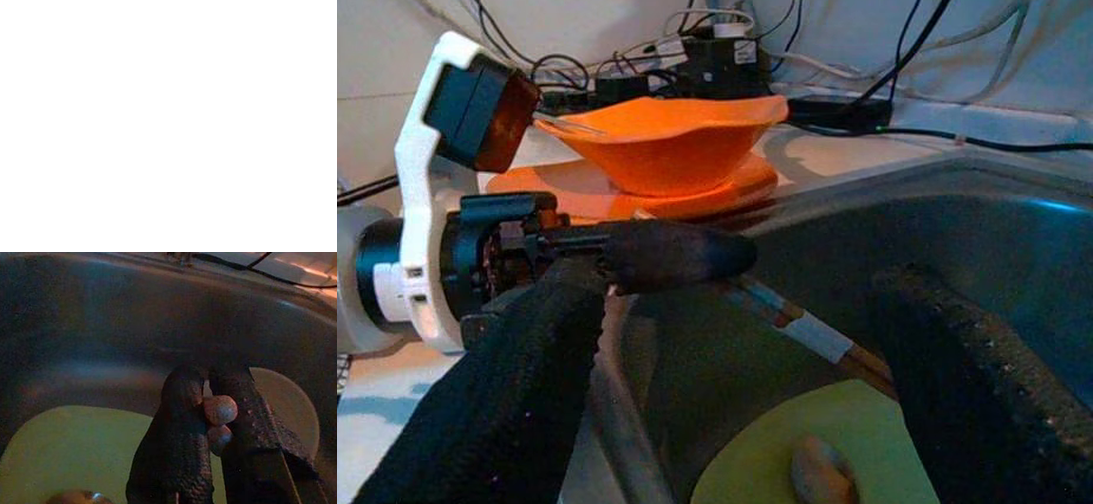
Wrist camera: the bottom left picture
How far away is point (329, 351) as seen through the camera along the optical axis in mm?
429

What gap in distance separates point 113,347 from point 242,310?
187 mm

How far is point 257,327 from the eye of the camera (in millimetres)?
440

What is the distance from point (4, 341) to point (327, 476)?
42.3cm

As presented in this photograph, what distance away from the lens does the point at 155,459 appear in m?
0.064

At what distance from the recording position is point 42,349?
0.341m

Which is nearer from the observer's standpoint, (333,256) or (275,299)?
(275,299)

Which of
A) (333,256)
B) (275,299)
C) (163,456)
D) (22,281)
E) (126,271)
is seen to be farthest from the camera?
(333,256)

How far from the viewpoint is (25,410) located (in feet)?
1.075

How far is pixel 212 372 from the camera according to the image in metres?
0.090

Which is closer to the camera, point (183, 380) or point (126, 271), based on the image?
point (183, 380)

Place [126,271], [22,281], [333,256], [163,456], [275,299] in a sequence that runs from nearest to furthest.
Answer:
1. [163,456]
2. [22,281]
3. [126,271]
4. [275,299]
5. [333,256]

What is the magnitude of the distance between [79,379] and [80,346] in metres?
0.042

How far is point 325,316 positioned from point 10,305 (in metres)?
0.408

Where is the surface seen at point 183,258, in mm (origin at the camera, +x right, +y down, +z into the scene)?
(20, -159, 392)

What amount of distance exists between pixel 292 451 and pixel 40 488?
0.262m

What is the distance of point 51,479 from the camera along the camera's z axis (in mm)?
281

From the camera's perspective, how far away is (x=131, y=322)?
379mm

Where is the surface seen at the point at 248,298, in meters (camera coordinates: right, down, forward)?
(0.114, -0.113, 0.417)

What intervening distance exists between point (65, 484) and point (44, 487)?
17 mm

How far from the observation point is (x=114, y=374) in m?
0.404

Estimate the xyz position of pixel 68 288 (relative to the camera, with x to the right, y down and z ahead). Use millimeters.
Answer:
(-107, -97, 323)

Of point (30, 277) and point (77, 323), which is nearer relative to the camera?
point (30, 277)
